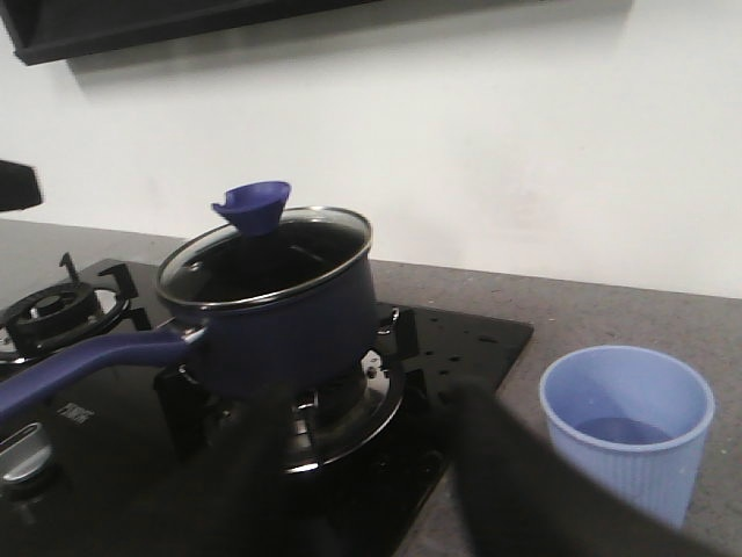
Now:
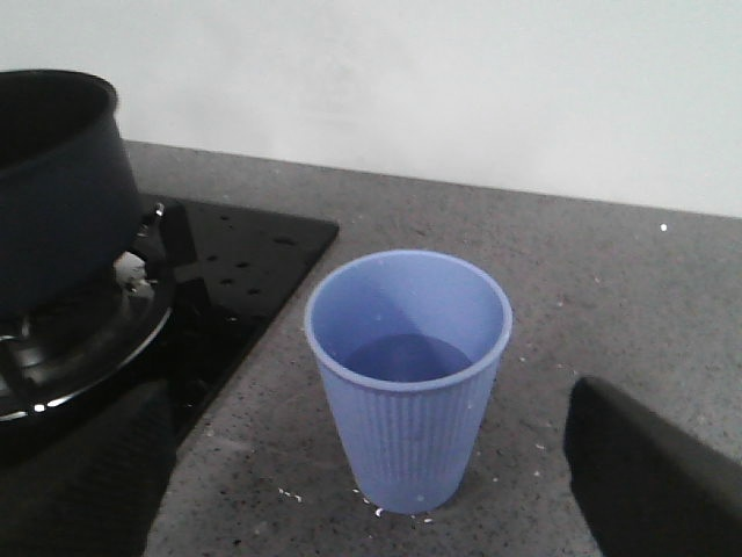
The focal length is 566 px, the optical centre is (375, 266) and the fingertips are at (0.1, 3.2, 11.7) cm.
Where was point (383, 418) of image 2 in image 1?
[610, 474]
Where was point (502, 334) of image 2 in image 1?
[707, 414]
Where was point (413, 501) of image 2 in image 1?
out of view
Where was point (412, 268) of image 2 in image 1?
[620, 360]
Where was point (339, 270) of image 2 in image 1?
[558, 360]
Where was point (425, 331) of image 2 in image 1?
[631, 415]
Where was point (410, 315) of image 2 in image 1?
[619, 400]
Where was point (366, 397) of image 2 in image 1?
[596, 455]
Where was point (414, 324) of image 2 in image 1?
[622, 408]
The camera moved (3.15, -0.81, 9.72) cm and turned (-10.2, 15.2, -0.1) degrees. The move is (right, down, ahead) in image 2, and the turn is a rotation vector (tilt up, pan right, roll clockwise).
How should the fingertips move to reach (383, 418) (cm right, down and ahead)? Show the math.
Same point in image 1: (610, 474)
Lens distortion: small
Corrected for the turn = (610, 474) rotated by (10.2, -15.2, 0.1) degrees = (441, 356)
Disparity in y = 356 - 418 = -62 px
Pixels from centre = 356 - 266 = 90 px
Depth = (focal length * move down - pixels from centre * move ahead) / disparity = (566 * (-0.81) - 90 * 9.72) / (-62) = (-458.46 - 874.8) / (-62) = -1333.26 / (-62) = 21.5 cm
Right of the camera = (x - centre x) * depth / focal length = (383 - 375) * 21.5 / 566 = 0.3 cm
Down from the camera = (y - centre y) * depth / focal length = (418 - 266) * 21.5 / 566 = 5.8 cm
Offset = (right, down, depth) - fingertips = (0.3, 5.8, 21.5) - (0.1, 3.2, 11.7) = (0.2, 2.6, 9.8) cm
Between the fingers? no
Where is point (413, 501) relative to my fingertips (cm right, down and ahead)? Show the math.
Same point in image 1: out of view, so can't triangulate
Estimated depth ≈ 26.1 cm
Right of the camera = (x - centre x) * depth / focal length = (413 - 375) * 26.1 / 566 = 1.8 cm
Down from the camera = (y - centre y) * depth / focal length = (501 - 266) * 26.1 / 566 = 10.8 cm
Offset = (right, down, depth) - fingertips = (1.8, 10.8, 26.1) - (0.1, 3.2, 11.7) = (1.7, 7.6, 14.4) cm
Between the fingers? no
